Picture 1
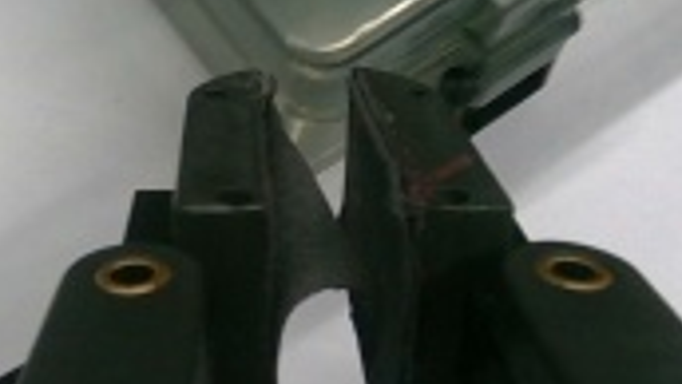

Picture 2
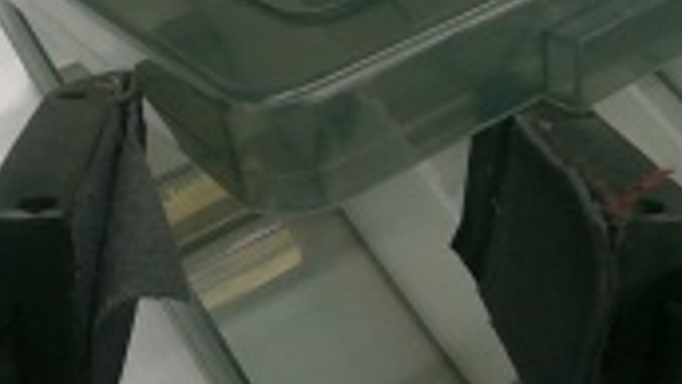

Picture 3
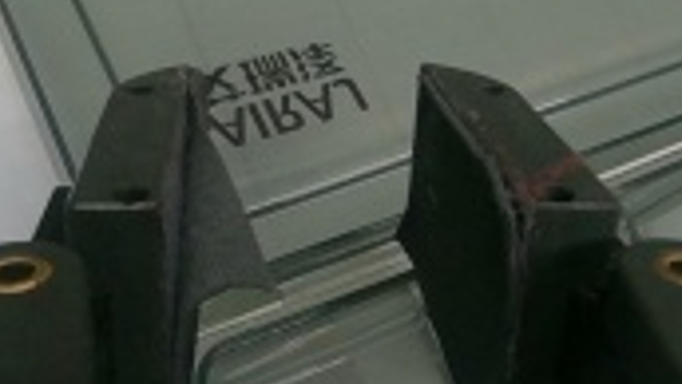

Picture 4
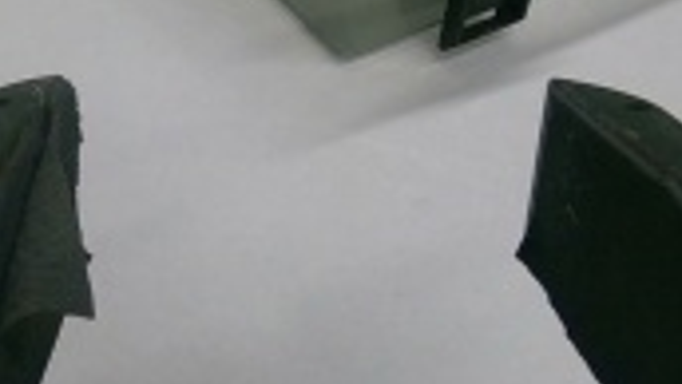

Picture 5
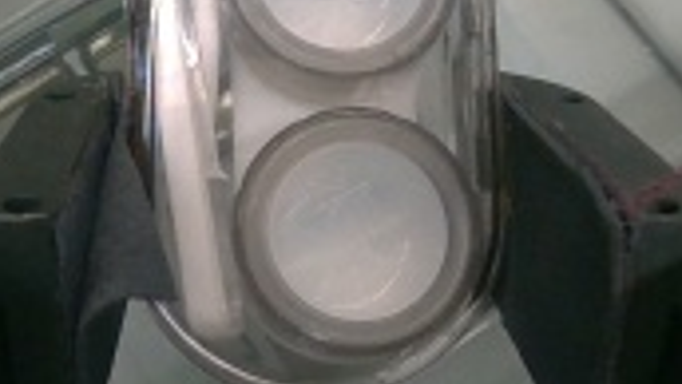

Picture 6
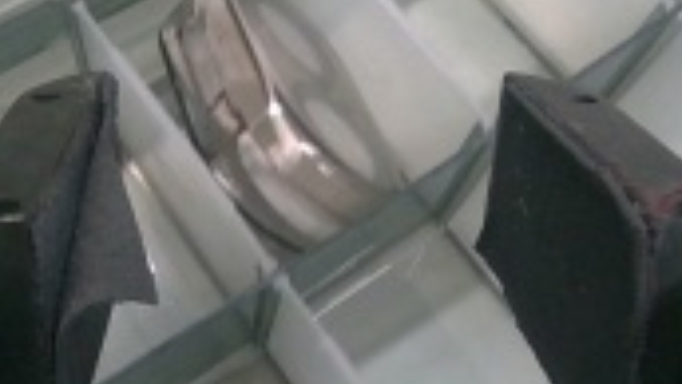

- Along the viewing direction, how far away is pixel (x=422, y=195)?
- 16.2 cm
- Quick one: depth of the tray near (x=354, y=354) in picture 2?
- 18.6 cm
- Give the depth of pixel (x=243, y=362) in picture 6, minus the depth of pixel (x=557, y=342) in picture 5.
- 8.4 cm
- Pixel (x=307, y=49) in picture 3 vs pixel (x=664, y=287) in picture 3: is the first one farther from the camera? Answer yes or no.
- yes
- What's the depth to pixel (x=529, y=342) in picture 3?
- 8.7 cm
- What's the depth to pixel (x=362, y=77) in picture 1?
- 12.2 cm
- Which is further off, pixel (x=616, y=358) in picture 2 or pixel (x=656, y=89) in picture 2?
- pixel (x=656, y=89) in picture 2
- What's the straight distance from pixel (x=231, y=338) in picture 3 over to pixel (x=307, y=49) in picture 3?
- 5.6 cm
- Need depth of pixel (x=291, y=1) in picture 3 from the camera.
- 16.5 cm
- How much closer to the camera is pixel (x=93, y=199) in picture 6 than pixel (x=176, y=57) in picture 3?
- 5.6 cm
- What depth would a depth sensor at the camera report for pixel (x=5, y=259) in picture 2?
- 7.8 cm
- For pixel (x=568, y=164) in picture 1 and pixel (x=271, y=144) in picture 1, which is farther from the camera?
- pixel (x=568, y=164) in picture 1
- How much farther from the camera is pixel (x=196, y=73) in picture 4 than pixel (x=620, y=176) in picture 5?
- 11.2 cm
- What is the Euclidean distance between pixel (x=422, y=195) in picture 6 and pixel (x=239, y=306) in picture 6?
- 4.2 cm
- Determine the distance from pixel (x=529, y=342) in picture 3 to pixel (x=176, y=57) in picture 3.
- 8.8 cm
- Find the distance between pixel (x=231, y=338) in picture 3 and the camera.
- 13.6 cm
